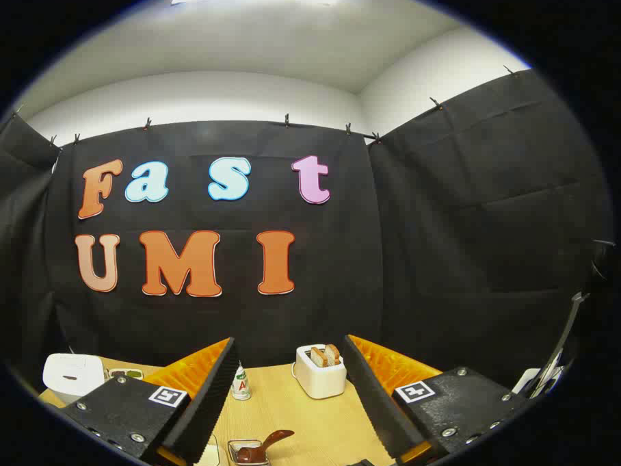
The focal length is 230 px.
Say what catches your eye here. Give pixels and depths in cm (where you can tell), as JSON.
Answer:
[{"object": "white holder", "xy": [321, 375], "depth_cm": 50.0}, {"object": "rice cooker", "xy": [72, 375]}]

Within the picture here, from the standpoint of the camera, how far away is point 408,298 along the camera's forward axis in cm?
86.5

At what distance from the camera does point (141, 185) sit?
74.5 centimetres

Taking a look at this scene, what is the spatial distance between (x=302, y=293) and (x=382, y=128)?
58.02 inches

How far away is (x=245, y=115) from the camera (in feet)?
4.067

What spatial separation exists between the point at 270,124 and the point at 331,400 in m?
1.356

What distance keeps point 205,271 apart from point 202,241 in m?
0.137

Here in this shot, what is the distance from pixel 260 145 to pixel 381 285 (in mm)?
973

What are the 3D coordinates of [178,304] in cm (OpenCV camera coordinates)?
(-53.7, 33.6, 74.4)

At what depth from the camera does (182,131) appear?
2.739 feet

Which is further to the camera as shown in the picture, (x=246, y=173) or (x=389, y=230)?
(x=389, y=230)

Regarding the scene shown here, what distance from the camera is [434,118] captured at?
76.1 cm

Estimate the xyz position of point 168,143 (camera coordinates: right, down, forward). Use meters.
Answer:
(-0.657, -0.499, 0.805)

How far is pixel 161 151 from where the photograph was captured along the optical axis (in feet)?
2.590

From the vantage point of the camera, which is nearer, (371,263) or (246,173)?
(246,173)

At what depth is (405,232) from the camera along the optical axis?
934 mm

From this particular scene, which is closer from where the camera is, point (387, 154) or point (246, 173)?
point (246, 173)

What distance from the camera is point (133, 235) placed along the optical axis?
711 millimetres
